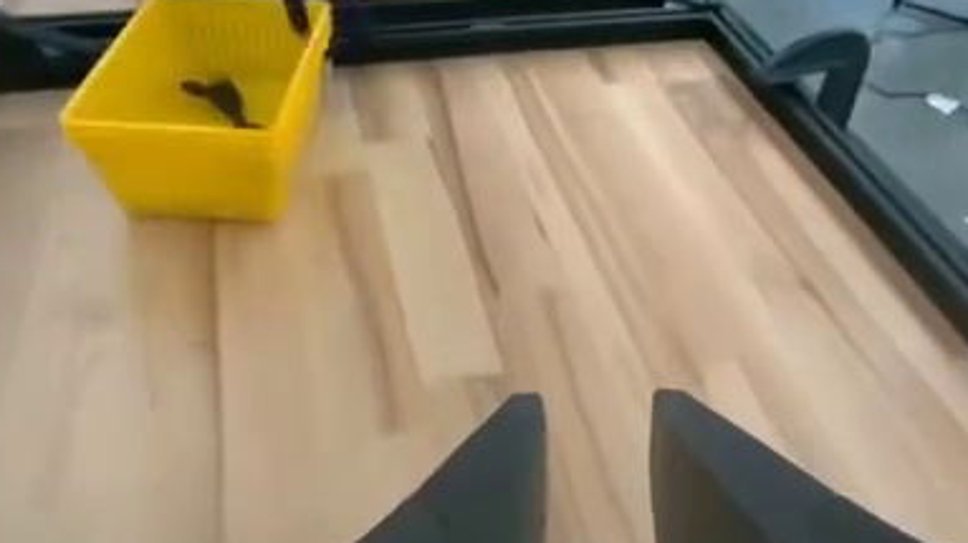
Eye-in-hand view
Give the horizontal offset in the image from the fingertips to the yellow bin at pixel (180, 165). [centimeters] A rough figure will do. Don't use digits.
left by nineteen centimetres
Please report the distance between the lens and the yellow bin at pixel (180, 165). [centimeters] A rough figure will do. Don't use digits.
forty-three centimetres
